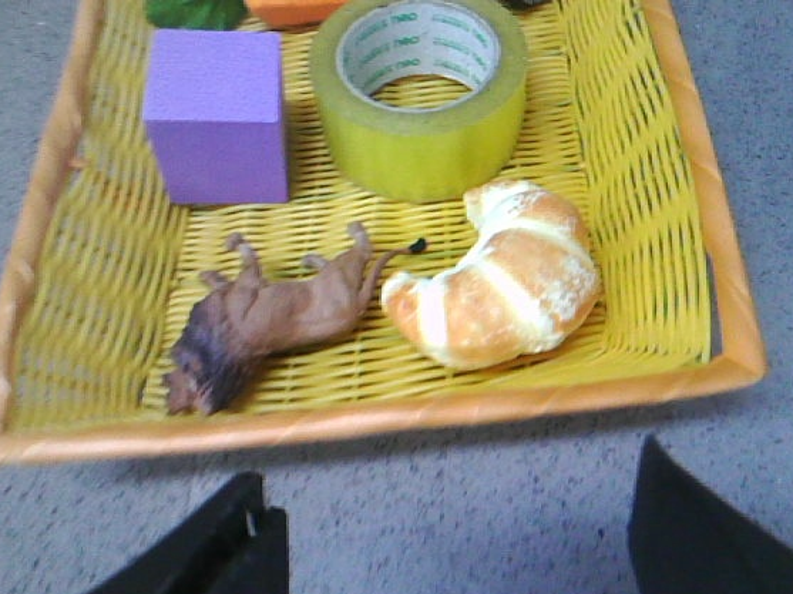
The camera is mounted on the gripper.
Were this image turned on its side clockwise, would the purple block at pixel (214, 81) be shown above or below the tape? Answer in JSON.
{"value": "above"}

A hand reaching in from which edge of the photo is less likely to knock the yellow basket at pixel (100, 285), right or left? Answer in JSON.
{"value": "right"}

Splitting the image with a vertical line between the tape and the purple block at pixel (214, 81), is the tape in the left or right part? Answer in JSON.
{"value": "right"}

